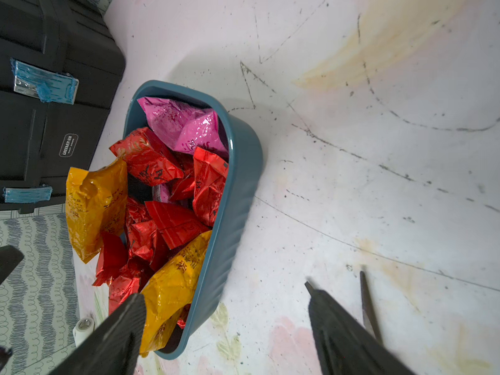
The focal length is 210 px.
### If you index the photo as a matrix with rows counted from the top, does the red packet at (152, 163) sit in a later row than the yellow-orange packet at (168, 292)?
No

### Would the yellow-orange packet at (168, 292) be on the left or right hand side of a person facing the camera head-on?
Right

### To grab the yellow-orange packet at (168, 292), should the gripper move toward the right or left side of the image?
Left

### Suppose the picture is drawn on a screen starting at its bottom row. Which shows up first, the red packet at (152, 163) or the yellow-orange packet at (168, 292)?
The yellow-orange packet

